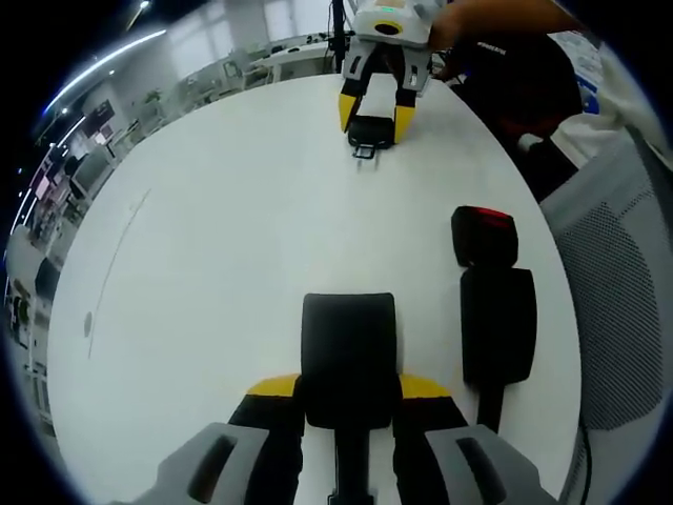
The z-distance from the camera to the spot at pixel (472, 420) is 105 mm.
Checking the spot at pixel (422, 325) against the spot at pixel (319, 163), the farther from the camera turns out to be the spot at pixel (319, 163).
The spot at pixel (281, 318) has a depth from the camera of 145 mm.
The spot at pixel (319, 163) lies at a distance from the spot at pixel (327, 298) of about 158 mm.
